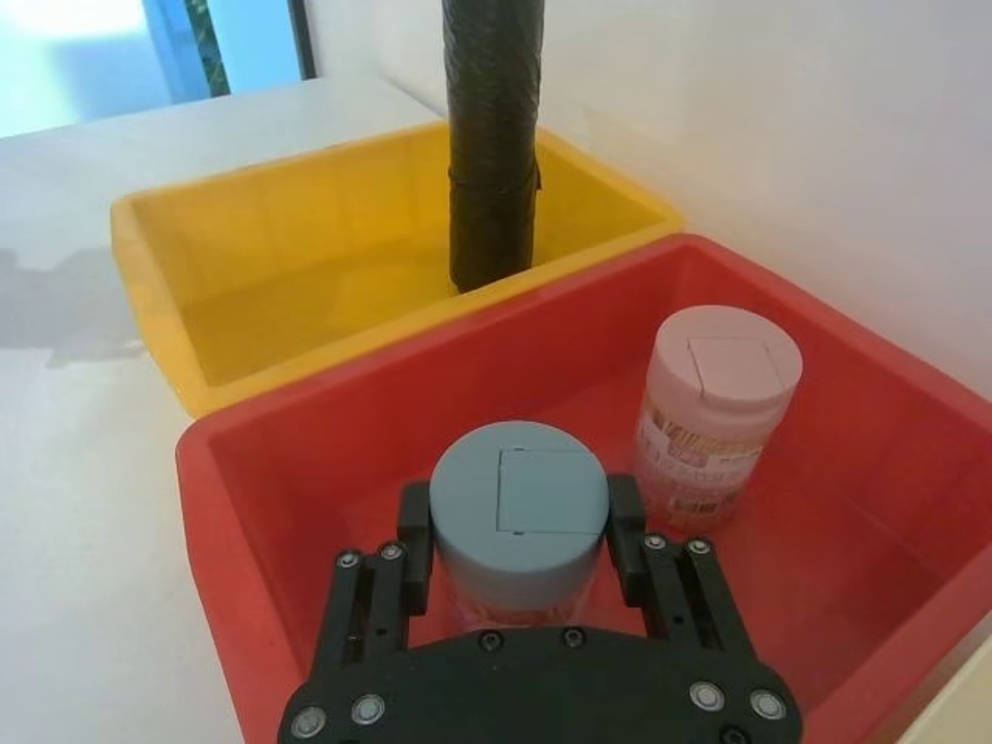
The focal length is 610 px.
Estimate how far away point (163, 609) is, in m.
0.224
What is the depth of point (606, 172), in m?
0.330
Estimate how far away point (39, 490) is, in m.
0.261
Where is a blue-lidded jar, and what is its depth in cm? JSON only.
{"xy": [515, 513], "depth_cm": 16.3}
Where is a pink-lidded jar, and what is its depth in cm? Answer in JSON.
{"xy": [716, 409], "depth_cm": 19.6}
